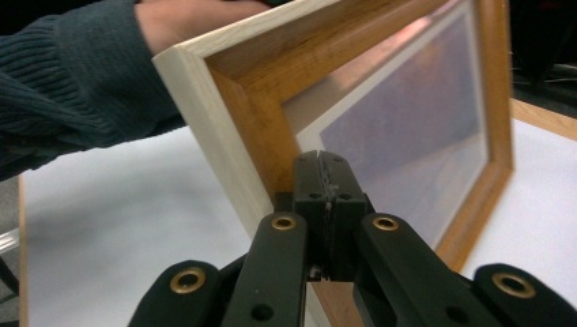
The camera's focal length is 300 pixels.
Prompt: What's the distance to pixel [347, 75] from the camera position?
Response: Looks like 15.8 centimetres.

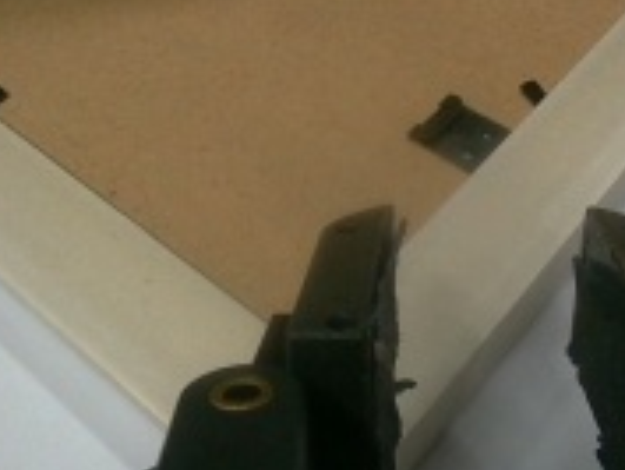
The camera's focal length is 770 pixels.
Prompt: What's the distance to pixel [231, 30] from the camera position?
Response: Looks like 19.4 centimetres.

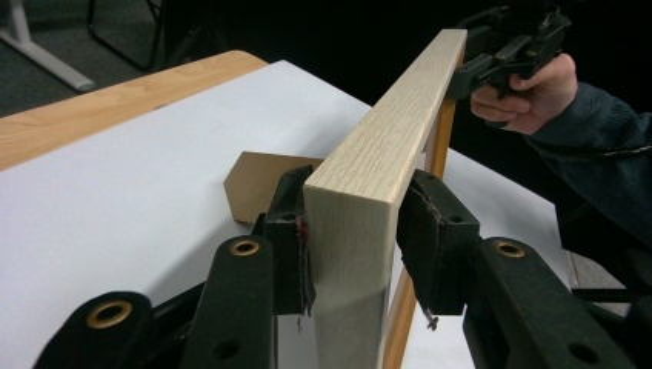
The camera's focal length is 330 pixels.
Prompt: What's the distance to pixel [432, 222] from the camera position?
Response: Looks like 7.6 centimetres.

